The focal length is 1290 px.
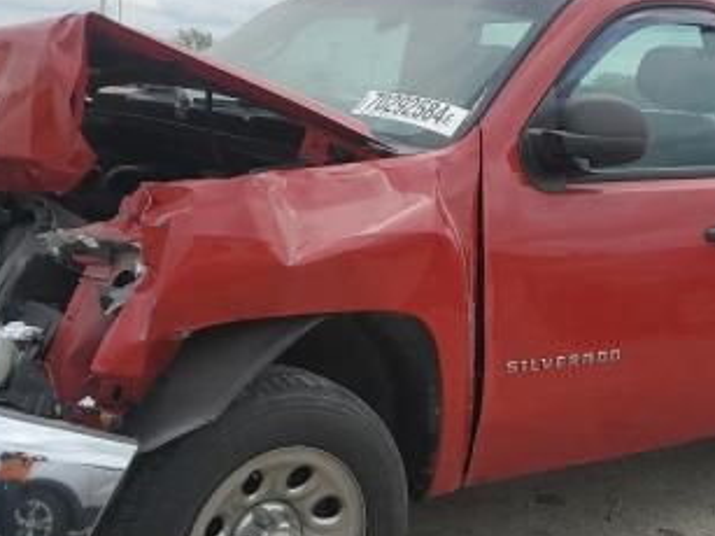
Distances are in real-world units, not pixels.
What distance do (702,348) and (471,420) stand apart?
951 millimetres

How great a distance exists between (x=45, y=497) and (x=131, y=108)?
1483 mm

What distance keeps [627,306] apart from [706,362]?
1.54ft

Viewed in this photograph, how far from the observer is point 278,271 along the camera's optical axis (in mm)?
2990

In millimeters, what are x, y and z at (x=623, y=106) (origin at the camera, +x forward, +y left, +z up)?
(3536, -731, 445)

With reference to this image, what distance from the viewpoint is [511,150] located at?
3.58 m

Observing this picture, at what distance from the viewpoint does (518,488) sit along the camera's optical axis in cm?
497

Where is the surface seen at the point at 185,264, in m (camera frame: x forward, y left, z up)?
(2.85, 0.38, 0.01)

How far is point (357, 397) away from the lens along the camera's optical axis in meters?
3.40

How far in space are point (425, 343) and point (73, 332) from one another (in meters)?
0.93

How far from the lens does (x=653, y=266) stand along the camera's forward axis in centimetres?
386

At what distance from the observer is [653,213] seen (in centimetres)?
388

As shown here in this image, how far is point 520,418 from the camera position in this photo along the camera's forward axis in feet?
12.0

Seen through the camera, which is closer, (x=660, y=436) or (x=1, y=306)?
(x=1, y=306)

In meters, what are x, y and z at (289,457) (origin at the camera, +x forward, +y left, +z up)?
(3.12, 0.16, -0.46)

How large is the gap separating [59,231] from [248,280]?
586 millimetres

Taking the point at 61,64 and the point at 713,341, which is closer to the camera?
the point at 61,64

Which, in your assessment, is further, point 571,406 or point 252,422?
point 571,406

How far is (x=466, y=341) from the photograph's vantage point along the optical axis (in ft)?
11.3

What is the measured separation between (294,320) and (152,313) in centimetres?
42

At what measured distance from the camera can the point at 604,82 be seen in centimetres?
394
